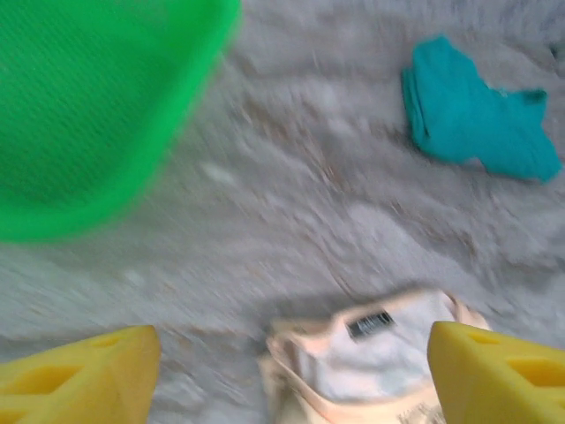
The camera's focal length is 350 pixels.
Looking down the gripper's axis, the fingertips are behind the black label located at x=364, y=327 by 145 mm.
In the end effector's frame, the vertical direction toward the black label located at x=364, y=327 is down.
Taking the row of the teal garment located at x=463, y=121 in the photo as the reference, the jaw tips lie below it.
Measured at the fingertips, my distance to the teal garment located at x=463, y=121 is 403 mm.
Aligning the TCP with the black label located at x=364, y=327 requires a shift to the right.
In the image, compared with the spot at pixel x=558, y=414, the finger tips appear higher.
